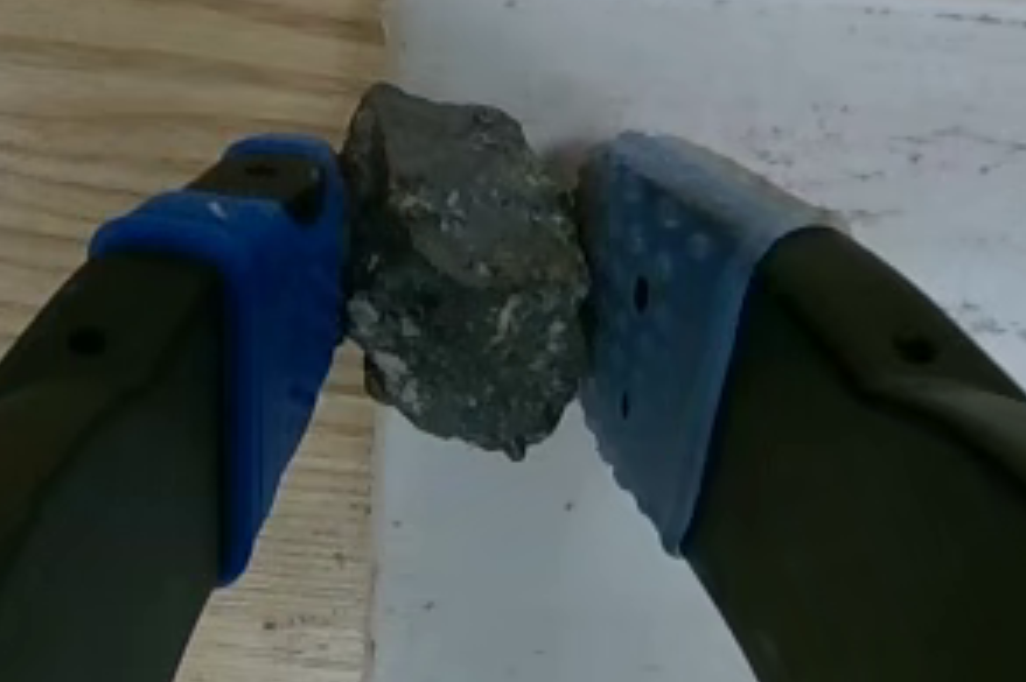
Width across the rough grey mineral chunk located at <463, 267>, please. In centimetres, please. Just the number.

2.3

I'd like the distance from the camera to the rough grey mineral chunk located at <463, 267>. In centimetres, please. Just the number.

12.8

